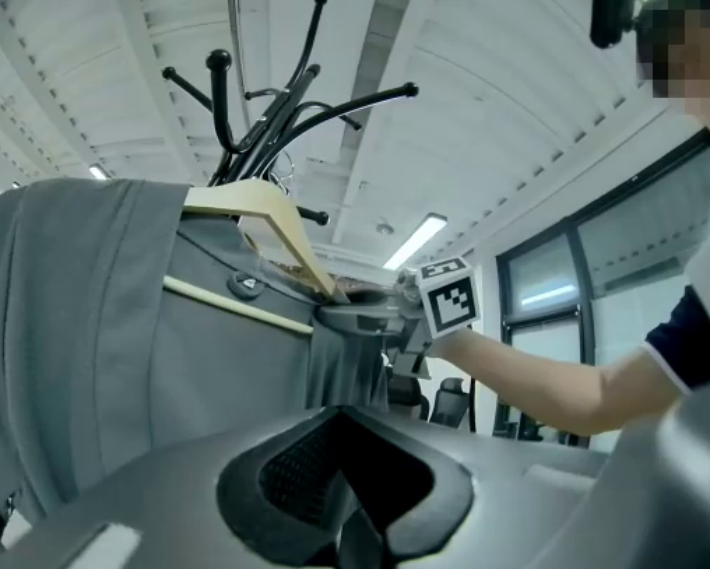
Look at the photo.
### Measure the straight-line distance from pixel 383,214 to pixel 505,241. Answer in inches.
Looks like 58.5 in.

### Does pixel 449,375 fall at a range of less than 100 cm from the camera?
No

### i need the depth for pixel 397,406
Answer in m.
It's 0.922 m away.

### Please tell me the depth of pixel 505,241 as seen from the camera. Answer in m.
Its depth is about 2.205 m.

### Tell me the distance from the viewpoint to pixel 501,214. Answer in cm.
The depth is 204.5 cm.

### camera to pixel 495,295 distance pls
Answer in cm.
It's roughly 225.8 cm from the lens.

